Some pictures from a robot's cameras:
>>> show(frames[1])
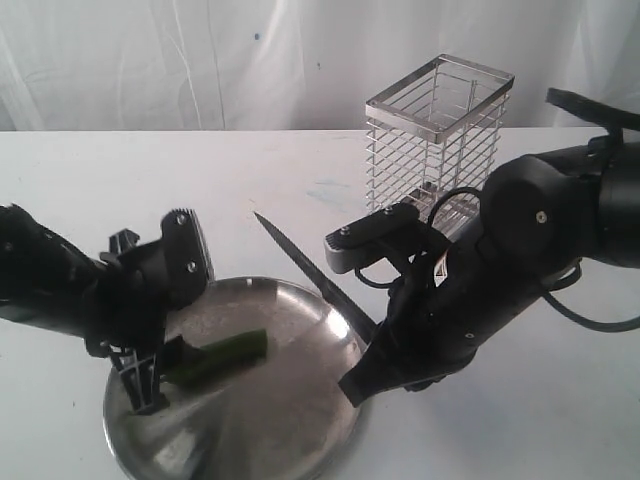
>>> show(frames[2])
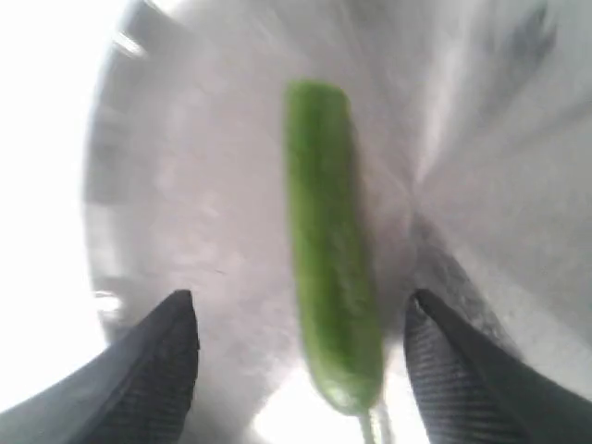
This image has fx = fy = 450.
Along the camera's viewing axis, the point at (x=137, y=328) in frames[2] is 0.095 m out.
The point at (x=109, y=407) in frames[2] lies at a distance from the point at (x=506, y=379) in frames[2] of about 0.063 m.
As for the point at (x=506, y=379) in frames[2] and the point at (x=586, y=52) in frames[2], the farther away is the point at (x=586, y=52) in frames[2].
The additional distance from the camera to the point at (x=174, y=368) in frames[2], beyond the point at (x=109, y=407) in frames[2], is 0.031 m.
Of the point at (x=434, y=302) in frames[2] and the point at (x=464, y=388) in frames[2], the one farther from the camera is the point at (x=434, y=302) in frames[2].
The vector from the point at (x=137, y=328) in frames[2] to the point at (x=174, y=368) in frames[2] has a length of 0.013 m.
